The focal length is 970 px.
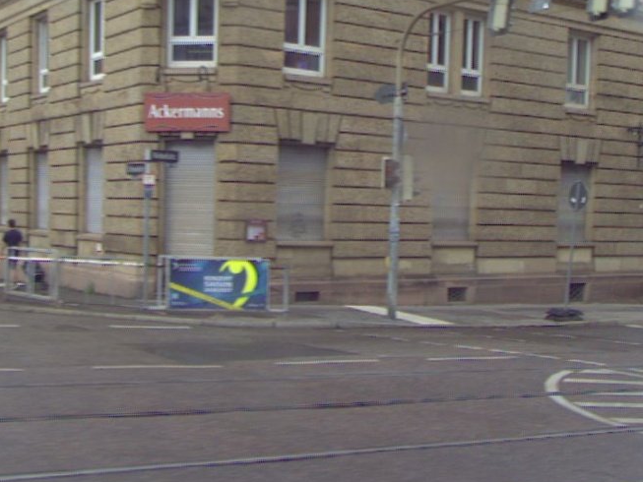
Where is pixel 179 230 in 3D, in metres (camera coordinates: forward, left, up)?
(20.32, 3.02, 0.20)

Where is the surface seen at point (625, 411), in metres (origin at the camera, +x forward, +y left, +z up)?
(8.57, -2.62, -1.42)

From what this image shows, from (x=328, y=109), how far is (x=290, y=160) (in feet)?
4.46

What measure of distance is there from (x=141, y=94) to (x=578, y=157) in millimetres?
12841

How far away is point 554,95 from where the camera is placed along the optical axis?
2576 cm

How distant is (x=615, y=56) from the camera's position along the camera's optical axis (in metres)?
27.3

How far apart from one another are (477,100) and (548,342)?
10.7m

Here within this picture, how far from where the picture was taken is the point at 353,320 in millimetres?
17995

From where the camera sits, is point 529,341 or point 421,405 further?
point 529,341

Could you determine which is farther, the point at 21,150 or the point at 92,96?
the point at 21,150

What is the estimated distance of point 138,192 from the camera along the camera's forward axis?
20.1m

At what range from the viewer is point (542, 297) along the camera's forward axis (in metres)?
24.8

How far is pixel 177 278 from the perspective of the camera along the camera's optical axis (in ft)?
57.7

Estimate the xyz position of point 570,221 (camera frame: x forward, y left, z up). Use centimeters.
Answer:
(2684, -670, 48)

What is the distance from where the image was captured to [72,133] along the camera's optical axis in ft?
74.5

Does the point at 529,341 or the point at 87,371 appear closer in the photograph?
the point at 87,371

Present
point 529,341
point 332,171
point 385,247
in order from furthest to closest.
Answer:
1. point 332,171
2. point 385,247
3. point 529,341

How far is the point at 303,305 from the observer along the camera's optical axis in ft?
60.7

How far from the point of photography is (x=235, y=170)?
19890 mm

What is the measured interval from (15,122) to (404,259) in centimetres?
1101

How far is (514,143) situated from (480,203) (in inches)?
73.5

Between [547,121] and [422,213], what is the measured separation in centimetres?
478

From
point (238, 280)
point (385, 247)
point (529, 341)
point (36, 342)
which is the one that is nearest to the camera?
point (36, 342)
